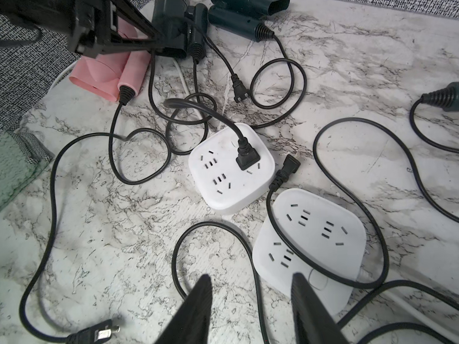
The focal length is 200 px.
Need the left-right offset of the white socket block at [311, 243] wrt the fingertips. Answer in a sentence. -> It's 58 mm to the right.
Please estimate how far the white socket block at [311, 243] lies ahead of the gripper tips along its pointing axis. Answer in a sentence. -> It's 91 mm.
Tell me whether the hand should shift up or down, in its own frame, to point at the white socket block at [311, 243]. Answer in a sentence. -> Move down.
